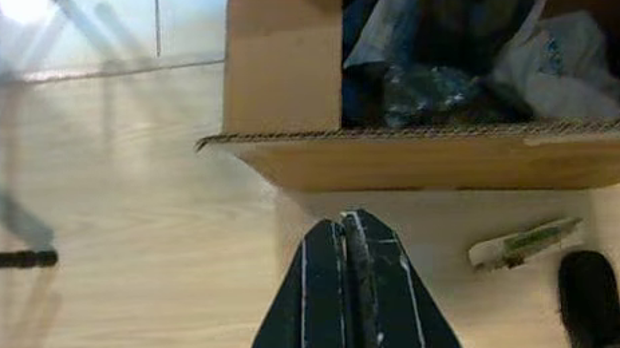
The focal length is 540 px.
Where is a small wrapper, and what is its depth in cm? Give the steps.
Position in the image: (525, 242)
Endpoints: (471, 262), (582, 229)
Apparent size = √((582 - 471)² + (262 - 229)²) = 116 px
True size ≈ 14.0 cm
Distance from the camera = focal length × true size / apparent size = 540 × 14.0 / 116 = 65.2 cm
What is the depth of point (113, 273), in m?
0.696
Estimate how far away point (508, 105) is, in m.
0.393
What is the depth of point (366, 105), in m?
0.427
